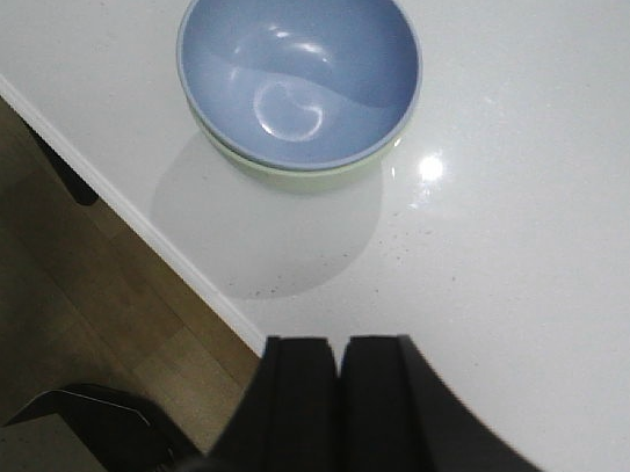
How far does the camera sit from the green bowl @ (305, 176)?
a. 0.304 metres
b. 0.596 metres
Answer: a.
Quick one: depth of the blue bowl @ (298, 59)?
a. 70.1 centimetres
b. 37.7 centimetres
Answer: b.
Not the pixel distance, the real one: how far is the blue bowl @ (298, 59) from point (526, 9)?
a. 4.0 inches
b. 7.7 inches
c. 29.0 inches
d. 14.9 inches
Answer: b.
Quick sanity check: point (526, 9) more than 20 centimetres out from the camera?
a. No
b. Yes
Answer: b.
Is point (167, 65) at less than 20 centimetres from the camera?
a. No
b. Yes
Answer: a.
